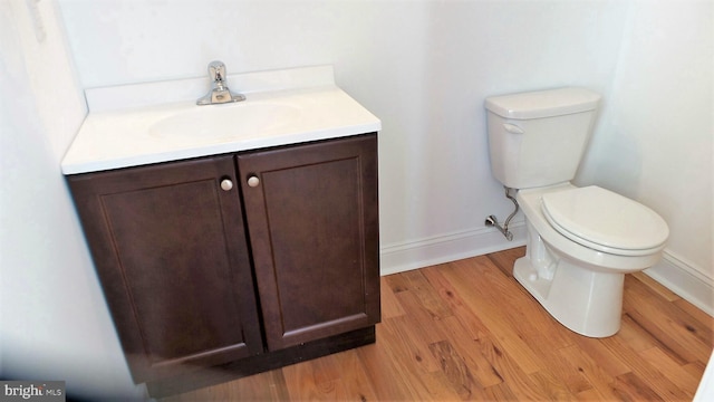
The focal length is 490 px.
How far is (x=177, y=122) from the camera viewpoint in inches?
60.4

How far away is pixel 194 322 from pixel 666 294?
1.84 metres

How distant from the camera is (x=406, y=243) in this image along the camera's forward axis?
217 centimetres

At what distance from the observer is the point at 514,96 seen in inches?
76.5

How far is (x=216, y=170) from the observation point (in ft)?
4.23

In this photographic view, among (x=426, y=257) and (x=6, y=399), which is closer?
(x=6, y=399)

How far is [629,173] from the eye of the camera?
2131mm

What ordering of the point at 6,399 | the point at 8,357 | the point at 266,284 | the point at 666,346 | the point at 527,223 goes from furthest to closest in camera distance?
the point at 527,223, the point at 666,346, the point at 266,284, the point at 8,357, the point at 6,399

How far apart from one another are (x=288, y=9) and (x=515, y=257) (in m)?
1.47

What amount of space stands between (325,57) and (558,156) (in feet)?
3.25

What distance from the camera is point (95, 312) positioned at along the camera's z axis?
1244 millimetres

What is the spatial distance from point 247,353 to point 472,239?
3.80 ft

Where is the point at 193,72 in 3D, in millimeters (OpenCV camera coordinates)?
(-533, -420, 1608)

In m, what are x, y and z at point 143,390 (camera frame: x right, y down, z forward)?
(-0.68, 0.60, 1.57)

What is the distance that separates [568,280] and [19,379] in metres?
1.73

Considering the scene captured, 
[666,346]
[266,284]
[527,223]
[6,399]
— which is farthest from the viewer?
[527,223]

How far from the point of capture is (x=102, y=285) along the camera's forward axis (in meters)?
1.33

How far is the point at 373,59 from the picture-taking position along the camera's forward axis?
1.77 m

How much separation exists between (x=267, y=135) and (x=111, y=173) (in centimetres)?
39

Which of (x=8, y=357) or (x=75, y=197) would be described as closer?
(x=8, y=357)

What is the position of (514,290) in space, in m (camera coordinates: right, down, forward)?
(0.66, 0.38, 2.07)

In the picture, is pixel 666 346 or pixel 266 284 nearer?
pixel 266 284

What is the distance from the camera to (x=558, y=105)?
6.05 feet
